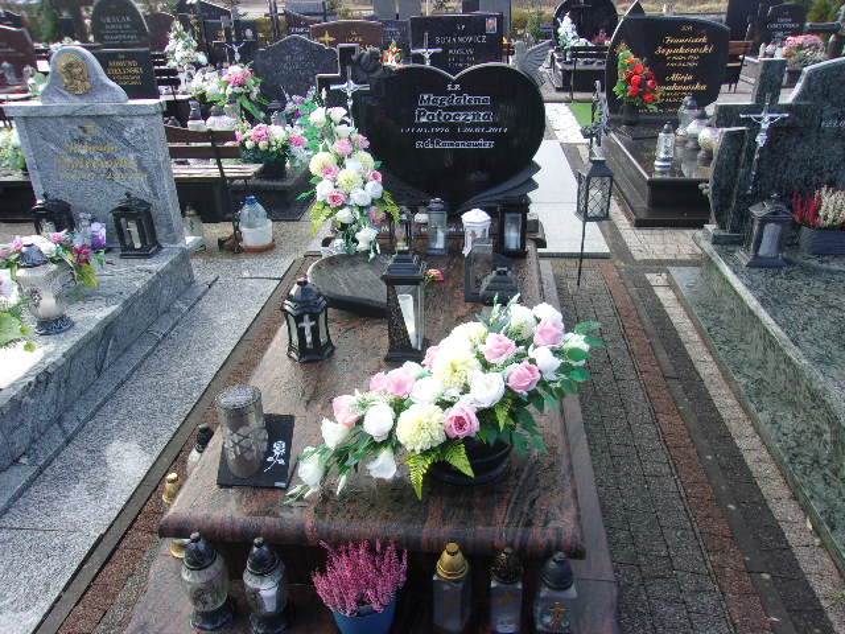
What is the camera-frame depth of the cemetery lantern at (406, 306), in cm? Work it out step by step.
Opposite edges: (404, 250), (405, 361)
Physical size across the line of sight ≈ 39.0 cm
Size in pixels = √((405 − 404)² + (361 − 250)²) = 111 px
Focal length ≈ 660 px
Depth = focal length × physical size ÷ size in pixels = 660 × 39.0 ÷ 111 = 231.9 cm
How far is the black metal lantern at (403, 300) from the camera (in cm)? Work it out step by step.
Opposite edges: (403, 250), (404, 362)
Physical size across the line of sight ≈ 39.1 cm
Size in pixels = √((404 − 403)² + (362 − 250)²) = 112 px
Depth = focal length × physical size ÷ size in pixels = 660 × 39.1 ÷ 112 = 230.4 cm
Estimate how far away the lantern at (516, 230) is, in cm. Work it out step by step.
Opposite edges: (515, 197), (510, 256)
Physical size across the line of sight ≈ 26.3 cm
Size in pixels = √((515 − 510)² + (256 − 197)²) = 59 px
Depth = focal length × physical size ÷ size in pixels = 660 × 26.3 ÷ 59 = 294.2 cm
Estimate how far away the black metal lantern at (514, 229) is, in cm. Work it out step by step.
Opposite edges: (516, 197), (511, 256)
Physical size across the line of sight ≈ 26.6 cm
Size in pixels = √((516 − 511)² + (256 − 197)²) = 59 px
Depth = focal length × physical size ÷ size in pixels = 660 × 26.6 ÷ 59 = 297.6 cm
